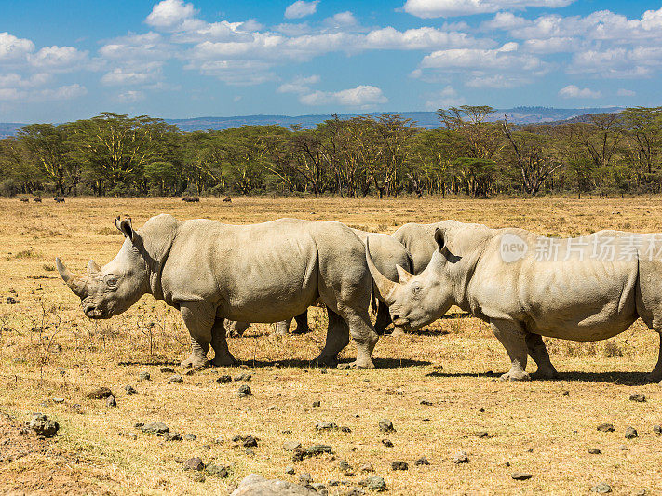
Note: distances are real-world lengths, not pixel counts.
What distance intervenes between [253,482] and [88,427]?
4246 mm

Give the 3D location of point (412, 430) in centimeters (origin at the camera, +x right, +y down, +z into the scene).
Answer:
(75, 167, 1332)

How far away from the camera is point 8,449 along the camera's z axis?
1130cm

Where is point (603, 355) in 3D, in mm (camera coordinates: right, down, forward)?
(3836, 1506, 20476)

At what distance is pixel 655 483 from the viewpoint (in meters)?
10.5

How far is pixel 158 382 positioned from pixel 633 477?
810cm

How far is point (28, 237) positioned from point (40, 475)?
49283 mm

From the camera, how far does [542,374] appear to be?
699 inches

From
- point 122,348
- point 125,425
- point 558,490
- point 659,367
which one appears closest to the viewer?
point 558,490

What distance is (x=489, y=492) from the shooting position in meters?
10.4

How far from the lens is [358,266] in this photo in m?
19.1

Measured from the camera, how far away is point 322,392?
16.4 m

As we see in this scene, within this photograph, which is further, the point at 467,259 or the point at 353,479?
the point at 467,259

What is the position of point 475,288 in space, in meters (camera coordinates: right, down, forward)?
(1.74, 0.48, 17.59)

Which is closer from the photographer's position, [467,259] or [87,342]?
[467,259]

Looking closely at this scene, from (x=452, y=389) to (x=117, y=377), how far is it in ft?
13.8

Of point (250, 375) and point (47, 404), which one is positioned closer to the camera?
point (47, 404)

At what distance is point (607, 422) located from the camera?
13408mm

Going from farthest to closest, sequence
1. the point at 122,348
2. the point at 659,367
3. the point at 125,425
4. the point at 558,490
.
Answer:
the point at 122,348 → the point at 659,367 → the point at 125,425 → the point at 558,490

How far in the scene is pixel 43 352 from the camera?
806 inches

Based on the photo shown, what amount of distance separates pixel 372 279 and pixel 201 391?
14.6 ft

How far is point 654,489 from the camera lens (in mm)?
10323

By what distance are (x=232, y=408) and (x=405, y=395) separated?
2115mm
